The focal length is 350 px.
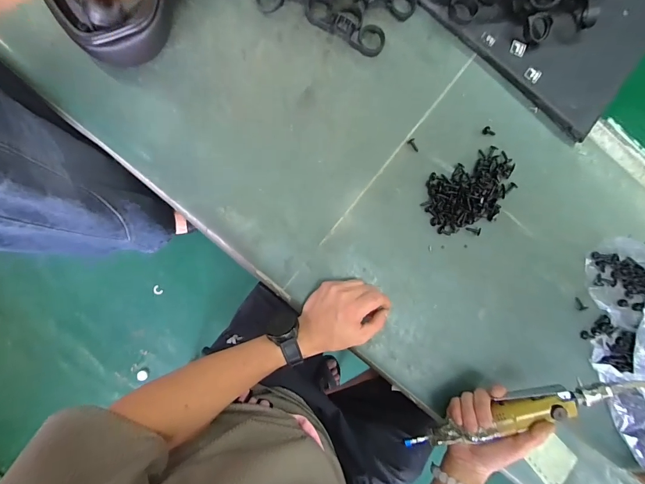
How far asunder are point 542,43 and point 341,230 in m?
0.426

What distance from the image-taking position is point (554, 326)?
1.794ft

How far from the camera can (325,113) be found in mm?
510

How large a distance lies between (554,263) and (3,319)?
1.471m

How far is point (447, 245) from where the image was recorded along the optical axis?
1.705 ft

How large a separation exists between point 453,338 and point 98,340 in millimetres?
1100

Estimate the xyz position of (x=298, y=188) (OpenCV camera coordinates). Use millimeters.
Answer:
(-34, -77, 498)

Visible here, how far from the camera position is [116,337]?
3.701ft

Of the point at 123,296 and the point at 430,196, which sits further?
the point at 123,296

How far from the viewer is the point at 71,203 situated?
0.521 m

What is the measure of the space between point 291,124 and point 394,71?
0.180m

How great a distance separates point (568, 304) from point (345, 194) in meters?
0.395

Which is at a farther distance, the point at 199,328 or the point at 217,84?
the point at 199,328

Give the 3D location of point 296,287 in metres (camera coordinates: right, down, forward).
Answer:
(-0.037, 0.066, 0.499)

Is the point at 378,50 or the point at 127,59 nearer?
the point at 127,59

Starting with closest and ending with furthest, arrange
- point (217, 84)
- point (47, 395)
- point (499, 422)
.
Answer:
point (499, 422) < point (217, 84) < point (47, 395)

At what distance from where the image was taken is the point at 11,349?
107.4cm

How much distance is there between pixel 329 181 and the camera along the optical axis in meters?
0.502

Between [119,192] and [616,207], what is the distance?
0.850m

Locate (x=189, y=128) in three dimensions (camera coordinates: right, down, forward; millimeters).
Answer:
(-187, -160, 489)

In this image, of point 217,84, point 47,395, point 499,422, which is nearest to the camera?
point 499,422

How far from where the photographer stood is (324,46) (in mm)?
516

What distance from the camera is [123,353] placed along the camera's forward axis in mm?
1125
